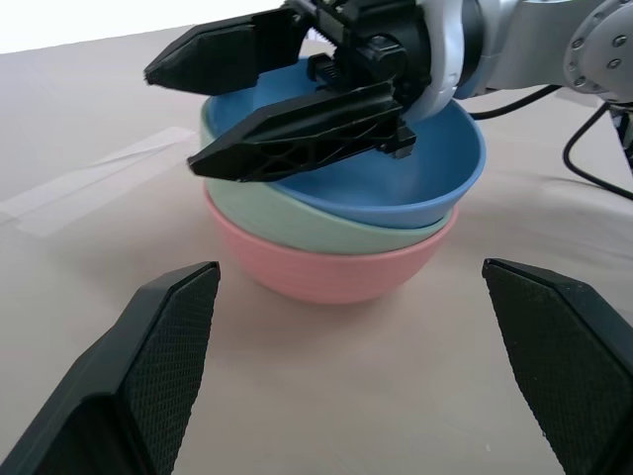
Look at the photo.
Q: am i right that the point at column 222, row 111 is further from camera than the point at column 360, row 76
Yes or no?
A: yes
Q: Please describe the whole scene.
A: Three bowls are nested together on a pale tabletop, with blue on top, pale green in the middle and pink at the bottom. A robot arm with a black two-fingered gripper reaches over them from the upper right. The dark jaws of the camera's own gripper show at the lower left and lower right.
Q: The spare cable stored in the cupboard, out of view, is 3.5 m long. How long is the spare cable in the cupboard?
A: The spare cable in the cupboard is 3.5 m long.
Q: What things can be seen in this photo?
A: There are blue, pale green and pink bowls, a robot arm with a black gripper, black cables, clear tape on a pale surface, and two dark gripper jaws at the bottom edges.
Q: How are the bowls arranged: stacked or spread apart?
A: Stacked inside one another
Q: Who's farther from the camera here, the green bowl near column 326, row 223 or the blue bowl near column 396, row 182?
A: the blue bowl
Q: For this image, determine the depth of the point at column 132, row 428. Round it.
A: 6 centimeters
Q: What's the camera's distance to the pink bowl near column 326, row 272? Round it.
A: 18 centimeters
